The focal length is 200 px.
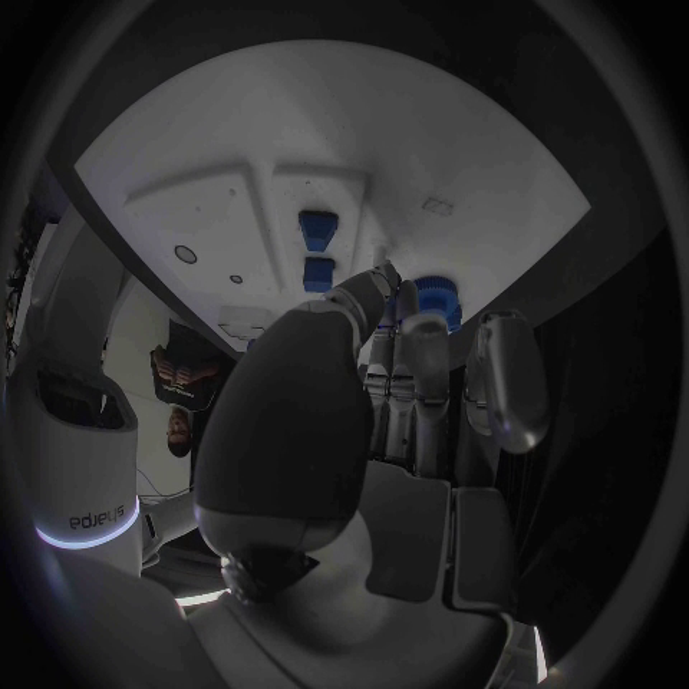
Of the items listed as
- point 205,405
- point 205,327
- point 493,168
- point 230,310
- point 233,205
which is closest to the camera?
point 493,168

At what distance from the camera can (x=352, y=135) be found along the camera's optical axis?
0.07 metres

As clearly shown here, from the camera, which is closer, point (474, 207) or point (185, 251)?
point (474, 207)

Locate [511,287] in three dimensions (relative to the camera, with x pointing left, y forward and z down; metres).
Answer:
(-0.166, 0.152, -0.047)

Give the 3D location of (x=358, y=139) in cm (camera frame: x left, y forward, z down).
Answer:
(-0.5, 7.5, -8.1)

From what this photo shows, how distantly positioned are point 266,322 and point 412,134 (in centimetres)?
21.4

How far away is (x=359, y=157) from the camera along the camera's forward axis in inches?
3.27

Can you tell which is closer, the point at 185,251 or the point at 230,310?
the point at 185,251

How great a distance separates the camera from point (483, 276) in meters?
0.15

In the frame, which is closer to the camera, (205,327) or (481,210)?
(481,210)

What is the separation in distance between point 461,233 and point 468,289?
0.218 ft

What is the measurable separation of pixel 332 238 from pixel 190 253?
0.12m

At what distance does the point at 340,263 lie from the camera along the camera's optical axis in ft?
0.47

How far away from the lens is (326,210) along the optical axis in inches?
4.06

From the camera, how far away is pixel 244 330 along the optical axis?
9.25 inches

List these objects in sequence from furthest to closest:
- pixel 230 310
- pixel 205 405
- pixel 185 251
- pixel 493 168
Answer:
pixel 205 405
pixel 230 310
pixel 185 251
pixel 493 168

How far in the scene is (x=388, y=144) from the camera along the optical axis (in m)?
0.08

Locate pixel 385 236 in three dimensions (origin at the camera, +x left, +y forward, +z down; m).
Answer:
(-0.027, 0.128, -0.062)

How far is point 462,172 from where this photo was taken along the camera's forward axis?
0.08 m

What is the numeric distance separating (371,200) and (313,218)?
3.6 centimetres

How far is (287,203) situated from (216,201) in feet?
0.16

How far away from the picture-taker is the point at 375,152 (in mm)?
80

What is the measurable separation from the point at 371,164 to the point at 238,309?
0.20 m
